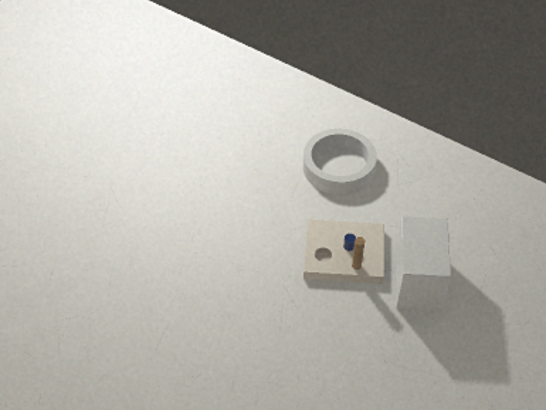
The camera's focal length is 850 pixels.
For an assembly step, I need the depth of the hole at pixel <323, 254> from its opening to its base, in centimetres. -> 0.9
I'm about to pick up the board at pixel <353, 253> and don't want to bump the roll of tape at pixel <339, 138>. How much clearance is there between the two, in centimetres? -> 5.6
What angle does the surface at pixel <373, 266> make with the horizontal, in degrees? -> 0
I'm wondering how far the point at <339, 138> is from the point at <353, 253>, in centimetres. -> 21.6
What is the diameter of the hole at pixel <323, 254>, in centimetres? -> 2.2
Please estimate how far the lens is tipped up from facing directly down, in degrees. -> 41
